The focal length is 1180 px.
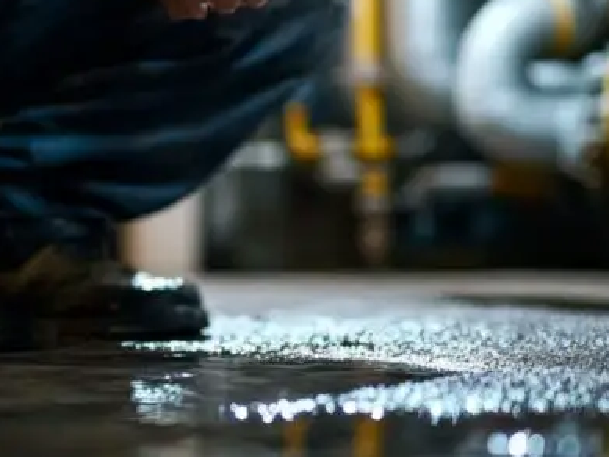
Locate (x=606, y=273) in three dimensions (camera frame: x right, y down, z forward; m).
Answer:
(0.68, 0.10, 2.77)

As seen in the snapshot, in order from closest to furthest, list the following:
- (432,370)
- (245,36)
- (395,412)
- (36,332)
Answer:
(395,412), (432,370), (36,332), (245,36)

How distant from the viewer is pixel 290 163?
3067mm

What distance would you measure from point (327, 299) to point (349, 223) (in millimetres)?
1680

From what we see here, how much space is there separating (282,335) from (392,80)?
196 centimetres

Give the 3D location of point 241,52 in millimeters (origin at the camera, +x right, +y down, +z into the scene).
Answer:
(-58, -161, 1084)

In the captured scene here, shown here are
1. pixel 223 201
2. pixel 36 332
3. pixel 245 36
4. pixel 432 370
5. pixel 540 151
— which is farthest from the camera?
pixel 223 201

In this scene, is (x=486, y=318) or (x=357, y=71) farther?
(x=357, y=71)

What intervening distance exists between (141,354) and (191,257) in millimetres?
2140

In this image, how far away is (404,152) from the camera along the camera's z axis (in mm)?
2975

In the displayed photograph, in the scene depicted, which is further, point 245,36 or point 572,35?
point 572,35

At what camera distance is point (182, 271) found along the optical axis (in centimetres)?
284

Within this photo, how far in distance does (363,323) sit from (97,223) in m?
0.26

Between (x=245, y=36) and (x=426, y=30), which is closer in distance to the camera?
(x=245, y=36)

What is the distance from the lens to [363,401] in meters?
0.55

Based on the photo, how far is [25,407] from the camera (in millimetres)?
526

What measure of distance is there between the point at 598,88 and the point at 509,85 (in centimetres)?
18

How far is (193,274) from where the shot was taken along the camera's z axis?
279 cm

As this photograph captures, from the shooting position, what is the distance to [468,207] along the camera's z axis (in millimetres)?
2976

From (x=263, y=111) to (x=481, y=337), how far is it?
13.2 inches

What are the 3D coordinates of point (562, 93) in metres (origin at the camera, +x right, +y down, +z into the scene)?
(0.54, -0.28, 2.57)

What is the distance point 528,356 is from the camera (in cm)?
76

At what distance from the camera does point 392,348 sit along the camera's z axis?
32.2 inches
